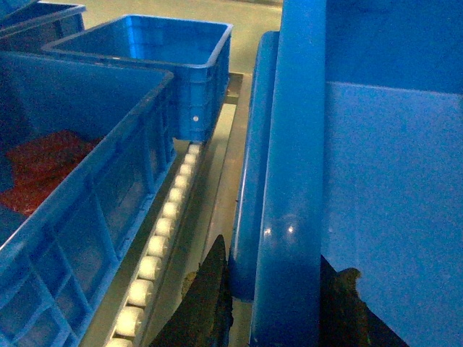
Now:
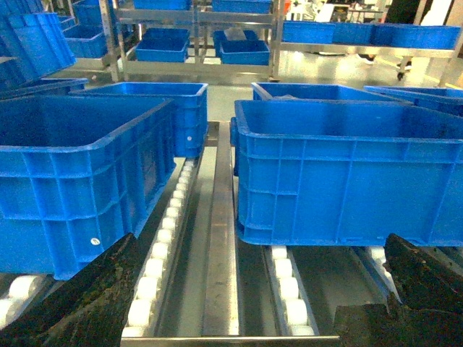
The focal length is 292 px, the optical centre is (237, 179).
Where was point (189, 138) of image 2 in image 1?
[195, 118]
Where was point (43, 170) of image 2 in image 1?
out of view
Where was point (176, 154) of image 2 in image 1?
[178, 136]
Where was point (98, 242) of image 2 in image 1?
out of view
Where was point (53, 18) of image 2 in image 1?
out of view
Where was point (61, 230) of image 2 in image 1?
out of view
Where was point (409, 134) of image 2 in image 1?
out of view
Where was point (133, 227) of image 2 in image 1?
[93, 291]
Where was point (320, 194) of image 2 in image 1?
hidden
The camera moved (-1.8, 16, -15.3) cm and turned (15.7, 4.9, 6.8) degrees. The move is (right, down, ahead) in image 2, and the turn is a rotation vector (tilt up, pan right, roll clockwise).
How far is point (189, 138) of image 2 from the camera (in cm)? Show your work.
Same point in image 1: (195, 118)
Lens distortion: small
Without the rotation = (195, 118) rotated by (-15.7, -4.9, -6.8) degrees = (168, 205)
Parallax in y = 205 − 138 = 67 px
Pixels from centre = 205 − 179 = 26 px
Depth = (focal length × move down − pixels from centre × move ahead) / parallax = (292 × 16 − 26 × (-15.3)) / 67 = (4672 − (-397.8)) / 67 = 5069.8 / 67 = 75.7 cm
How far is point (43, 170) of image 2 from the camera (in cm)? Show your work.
Same point in image 1: out of view, so can't triangulate
Depth by eye ≈ 28.0 cm
